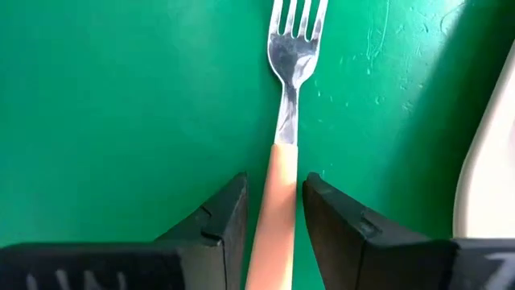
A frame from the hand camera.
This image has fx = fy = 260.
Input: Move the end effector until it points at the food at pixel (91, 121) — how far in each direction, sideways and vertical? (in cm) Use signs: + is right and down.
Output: not visible
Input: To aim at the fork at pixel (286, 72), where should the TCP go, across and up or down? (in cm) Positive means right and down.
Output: [0.2, -4.6]
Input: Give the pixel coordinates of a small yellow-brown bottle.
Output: no small yellow-brown bottle in this image
